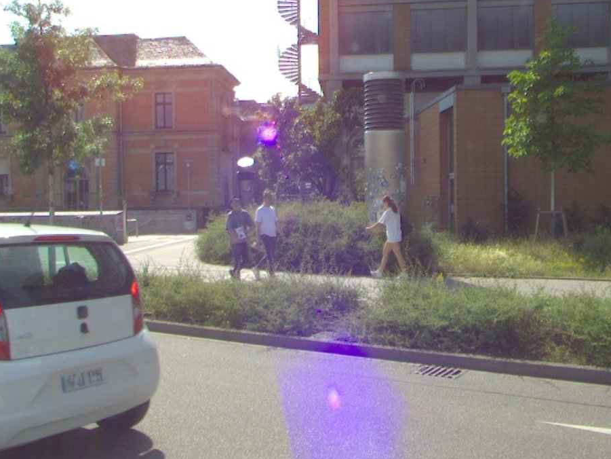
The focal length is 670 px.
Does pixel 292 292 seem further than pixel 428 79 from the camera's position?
No

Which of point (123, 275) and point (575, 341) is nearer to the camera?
point (123, 275)

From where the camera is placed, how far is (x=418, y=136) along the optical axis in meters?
28.0

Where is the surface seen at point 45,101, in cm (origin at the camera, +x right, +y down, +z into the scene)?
(-469, -222, 1187)

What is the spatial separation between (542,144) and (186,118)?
33.3m

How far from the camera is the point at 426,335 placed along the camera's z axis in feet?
25.0

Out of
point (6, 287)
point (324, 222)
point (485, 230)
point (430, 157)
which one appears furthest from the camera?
point (430, 157)

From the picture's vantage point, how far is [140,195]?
46.8 m

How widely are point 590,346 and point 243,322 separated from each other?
14.2ft

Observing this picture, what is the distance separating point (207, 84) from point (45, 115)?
3527 centimetres

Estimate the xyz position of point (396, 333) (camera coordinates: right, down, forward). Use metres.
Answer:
(1.06, 1.17, 7.81)

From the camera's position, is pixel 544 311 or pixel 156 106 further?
pixel 156 106

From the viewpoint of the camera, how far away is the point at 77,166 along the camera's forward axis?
1215 centimetres

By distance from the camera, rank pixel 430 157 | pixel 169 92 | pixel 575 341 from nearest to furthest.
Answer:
pixel 575 341 < pixel 430 157 < pixel 169 92

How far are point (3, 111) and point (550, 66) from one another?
38.8 ft

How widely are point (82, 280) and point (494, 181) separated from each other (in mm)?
18606

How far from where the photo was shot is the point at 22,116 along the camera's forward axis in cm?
1175

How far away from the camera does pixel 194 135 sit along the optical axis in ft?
152

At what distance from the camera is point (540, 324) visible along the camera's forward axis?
7.85 metres

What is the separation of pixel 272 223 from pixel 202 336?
517 centimetres

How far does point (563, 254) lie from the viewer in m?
14.7

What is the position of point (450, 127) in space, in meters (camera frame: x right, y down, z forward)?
(5.18, -3.48, 23.84)

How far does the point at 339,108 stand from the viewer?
30.3 metres
